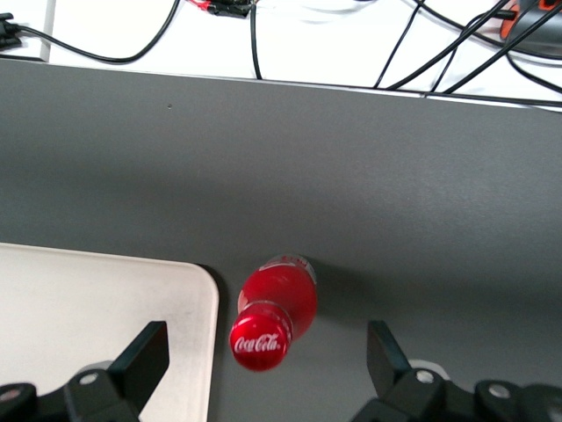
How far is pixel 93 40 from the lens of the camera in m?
0.360

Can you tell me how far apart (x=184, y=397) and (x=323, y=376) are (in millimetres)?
137

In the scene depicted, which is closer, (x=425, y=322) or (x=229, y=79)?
(x=425, y=322)

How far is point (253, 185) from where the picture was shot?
33.5 centimetres

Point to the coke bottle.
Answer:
[273,312]

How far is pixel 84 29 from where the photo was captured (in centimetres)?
36.1

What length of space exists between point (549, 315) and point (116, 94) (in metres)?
0.476

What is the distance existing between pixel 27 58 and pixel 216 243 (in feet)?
0.963

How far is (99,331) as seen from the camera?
336 mm

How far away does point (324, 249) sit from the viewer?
1.073 feet

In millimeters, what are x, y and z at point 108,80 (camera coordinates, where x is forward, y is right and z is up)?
(350, -184, 137)

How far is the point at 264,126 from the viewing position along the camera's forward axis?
13.26 inches

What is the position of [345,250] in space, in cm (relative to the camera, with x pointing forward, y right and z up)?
(32.6, 5.8, -3.7)

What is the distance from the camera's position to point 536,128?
32.2 centimetres

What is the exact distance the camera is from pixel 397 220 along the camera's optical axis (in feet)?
1.064

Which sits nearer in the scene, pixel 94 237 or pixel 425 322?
pixel 425 322

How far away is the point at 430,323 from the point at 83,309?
0.341 meters
